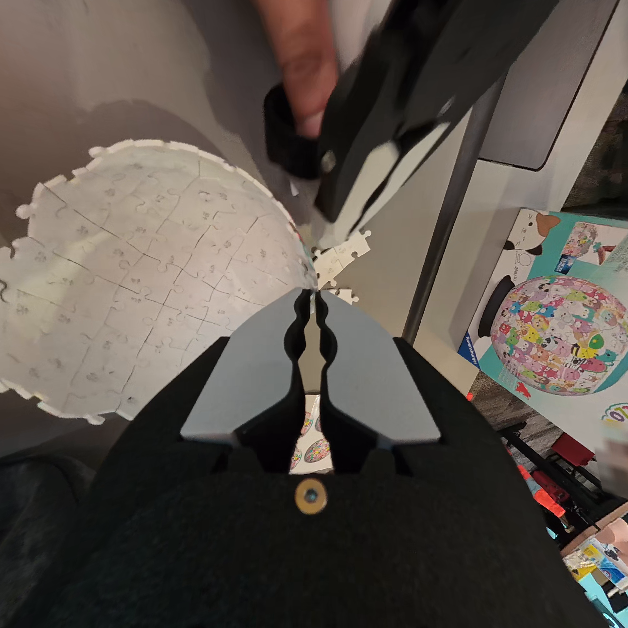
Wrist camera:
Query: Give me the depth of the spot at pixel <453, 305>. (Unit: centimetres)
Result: About 31.9cm from the camera.
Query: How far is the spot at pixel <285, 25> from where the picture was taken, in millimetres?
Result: The depth is 91mm.
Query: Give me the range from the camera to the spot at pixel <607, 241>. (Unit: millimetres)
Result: Its depth is about 224mm.
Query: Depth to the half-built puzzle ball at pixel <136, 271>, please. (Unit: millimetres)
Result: Roughly 164mm from the viewpoint.
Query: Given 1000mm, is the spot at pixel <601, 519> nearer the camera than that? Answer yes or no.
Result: no
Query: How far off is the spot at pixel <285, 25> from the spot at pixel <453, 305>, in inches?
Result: The distance is about 11.9in.
